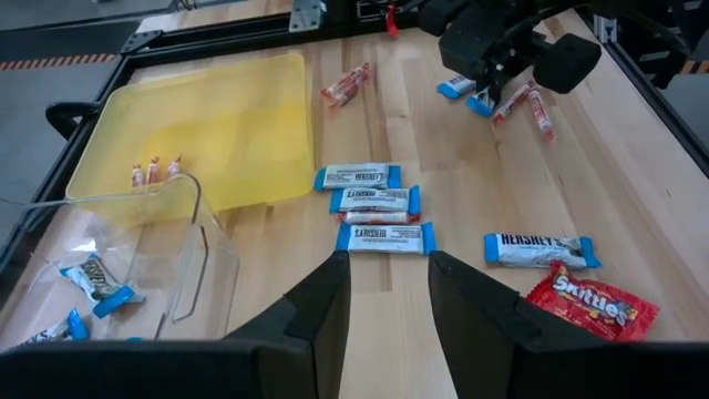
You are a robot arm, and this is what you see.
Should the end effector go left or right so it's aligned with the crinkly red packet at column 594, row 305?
Right.

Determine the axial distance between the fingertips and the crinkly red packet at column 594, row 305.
About 14.1 cm.

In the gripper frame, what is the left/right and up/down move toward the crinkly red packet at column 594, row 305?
17.7 cm to the right; 11.7 cm down.

